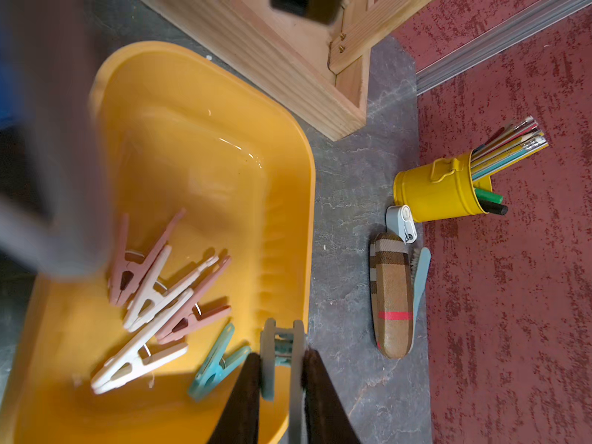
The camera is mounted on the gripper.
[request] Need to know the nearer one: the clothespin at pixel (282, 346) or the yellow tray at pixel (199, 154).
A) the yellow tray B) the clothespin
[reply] B)
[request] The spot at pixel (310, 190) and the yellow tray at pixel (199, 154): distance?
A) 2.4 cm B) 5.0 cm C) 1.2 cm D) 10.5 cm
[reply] D)
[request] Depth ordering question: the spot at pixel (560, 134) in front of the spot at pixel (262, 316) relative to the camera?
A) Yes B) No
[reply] B)
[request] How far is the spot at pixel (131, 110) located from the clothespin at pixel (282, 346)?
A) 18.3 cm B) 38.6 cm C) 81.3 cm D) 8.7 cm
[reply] A)
